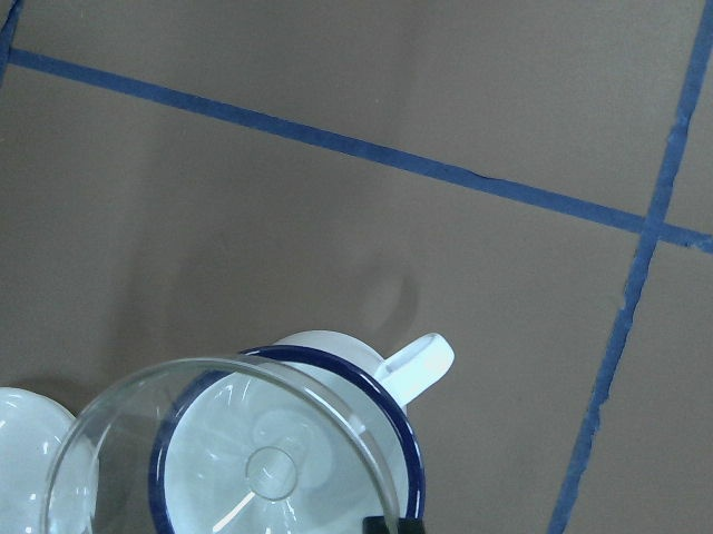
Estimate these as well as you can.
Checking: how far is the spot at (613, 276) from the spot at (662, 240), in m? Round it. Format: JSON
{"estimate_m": 0.03}

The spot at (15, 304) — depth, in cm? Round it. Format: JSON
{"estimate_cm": 32}

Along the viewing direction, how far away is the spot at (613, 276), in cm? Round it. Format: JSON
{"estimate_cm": 29}

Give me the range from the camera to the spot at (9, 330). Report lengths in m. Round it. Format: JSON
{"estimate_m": 0.32}

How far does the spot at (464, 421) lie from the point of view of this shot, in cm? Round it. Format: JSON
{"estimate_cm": 30}

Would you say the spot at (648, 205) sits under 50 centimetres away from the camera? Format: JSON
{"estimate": true}

